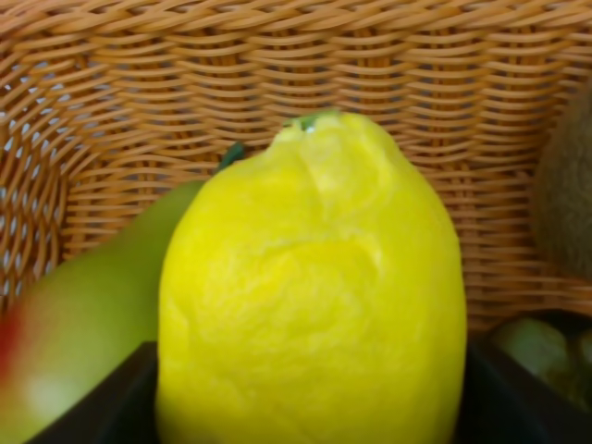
Say the depth of pixel (x=534, y=301).
22.4 centimeters

Between pixel (x=467, y=163) and pixel (x=517, y=396), what's closest to the camera?
pixel (x=517, y=396)

Do you think pixel (x=184, y=168) or pixel (x=307, y=54) is closer to the camera?
pixel (x=307, y=54)

